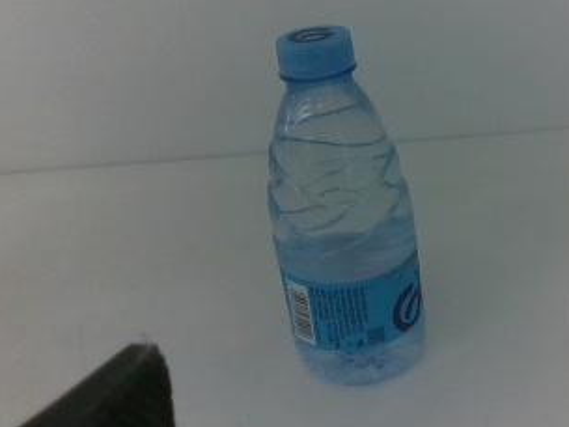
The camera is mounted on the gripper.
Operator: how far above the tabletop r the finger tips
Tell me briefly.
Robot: The fingertips are 17.2 centimetres off the tabletop.
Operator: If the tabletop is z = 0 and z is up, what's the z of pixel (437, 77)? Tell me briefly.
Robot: Pixel (437, 77) is 4.9 centimetres above the tabletop.
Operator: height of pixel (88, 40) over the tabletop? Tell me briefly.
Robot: Pixel (88, 40) is 10.3 centimetres above the tabletop.
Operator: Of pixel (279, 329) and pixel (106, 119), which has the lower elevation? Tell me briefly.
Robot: The one that's lower is pixel (279, 329).
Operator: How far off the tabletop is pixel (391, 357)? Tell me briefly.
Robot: Pixel (391, 357) is 1.7 centimetres above the tabletop.
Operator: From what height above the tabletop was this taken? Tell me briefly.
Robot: The camera is 25.2 centimetres above the tabletop.
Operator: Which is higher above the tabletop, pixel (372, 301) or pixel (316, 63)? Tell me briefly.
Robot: Of pixel (372, 301) and pixel (316, 63), pixel (316, 63) is higher.
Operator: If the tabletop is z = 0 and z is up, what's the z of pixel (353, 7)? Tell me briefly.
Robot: Relative to the tabletop, the height of pixel (353, 7) is 10.8 centimetres.
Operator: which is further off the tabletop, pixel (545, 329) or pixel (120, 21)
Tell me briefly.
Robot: Of pixel (545, 329) and pixel (120, 21), pixel (120, 21) is higher.
